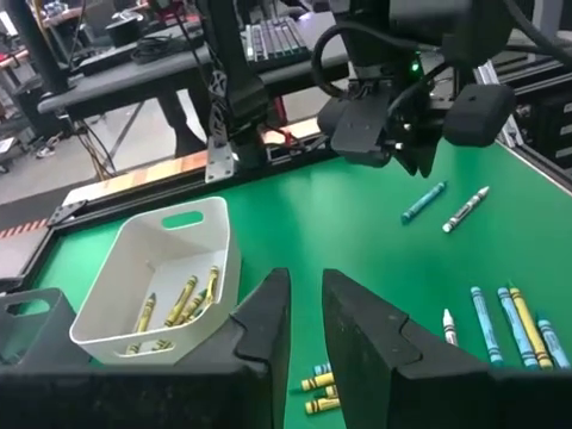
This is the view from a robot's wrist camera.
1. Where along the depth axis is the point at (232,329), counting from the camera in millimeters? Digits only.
68
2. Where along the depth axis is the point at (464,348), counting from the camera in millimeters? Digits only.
329
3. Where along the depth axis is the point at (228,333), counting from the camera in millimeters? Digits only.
67
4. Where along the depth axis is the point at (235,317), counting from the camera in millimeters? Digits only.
74
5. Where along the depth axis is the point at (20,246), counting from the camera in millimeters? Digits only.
2375
